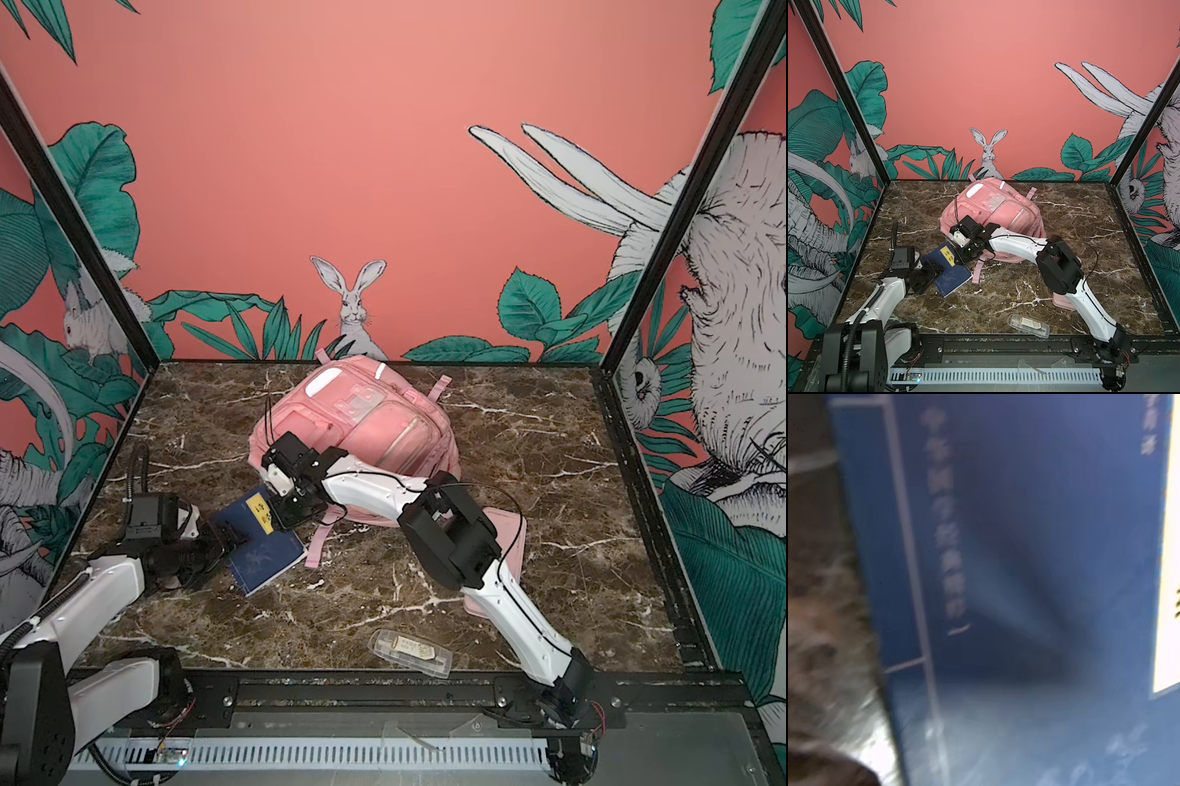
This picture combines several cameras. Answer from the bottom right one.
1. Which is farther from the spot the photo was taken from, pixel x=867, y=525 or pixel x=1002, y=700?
Pixel x=1002, y=700
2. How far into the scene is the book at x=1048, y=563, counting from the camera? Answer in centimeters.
10 cm
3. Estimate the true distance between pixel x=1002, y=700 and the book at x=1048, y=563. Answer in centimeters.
4 cm
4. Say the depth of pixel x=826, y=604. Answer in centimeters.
8 cm
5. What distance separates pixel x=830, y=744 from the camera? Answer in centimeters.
9 cm
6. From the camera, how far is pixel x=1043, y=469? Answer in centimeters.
9 cm
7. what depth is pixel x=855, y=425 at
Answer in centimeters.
7 cm
